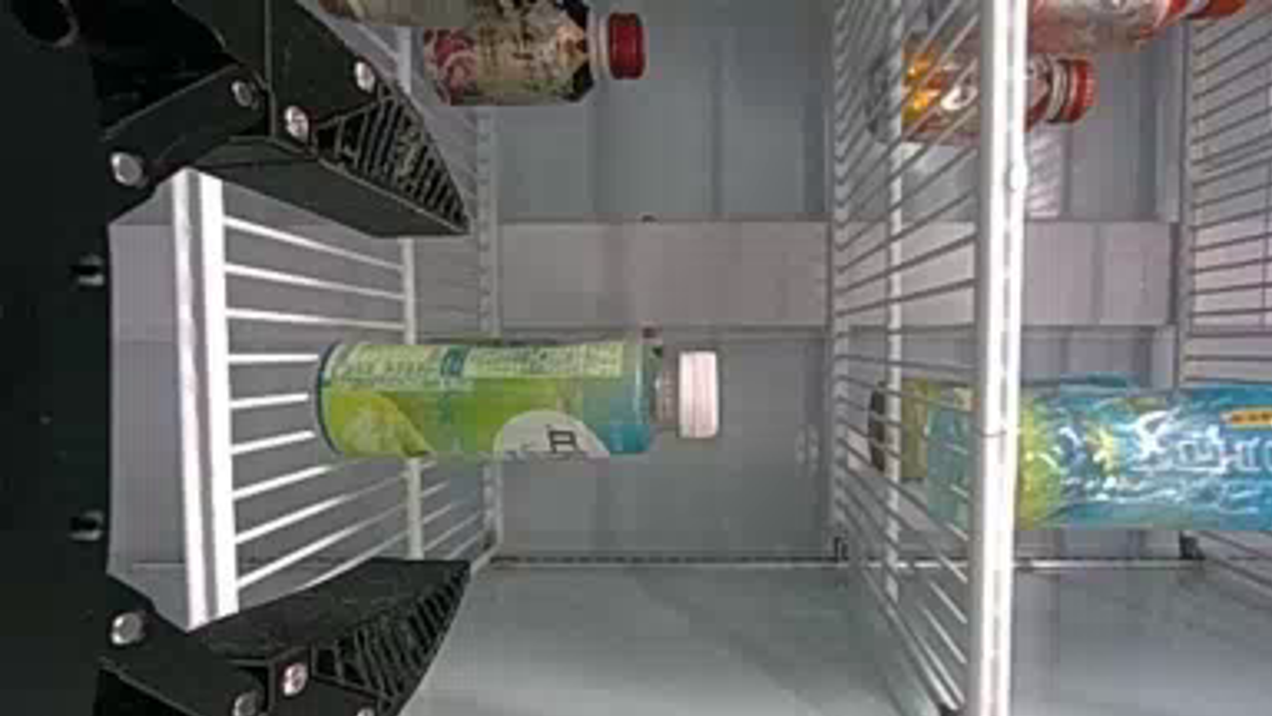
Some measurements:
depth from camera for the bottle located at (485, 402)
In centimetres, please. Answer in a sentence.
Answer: Looking through the camera, the bottle located at (485, 402) is about 31.6 cm away.
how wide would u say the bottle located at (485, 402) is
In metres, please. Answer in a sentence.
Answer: The real width of the bottle located at (485, 402) is roughly 0.052 m.
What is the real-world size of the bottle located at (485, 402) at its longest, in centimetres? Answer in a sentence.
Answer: From one end to the other, the bottle located at (485, 402) is roughly 17.7 cm.
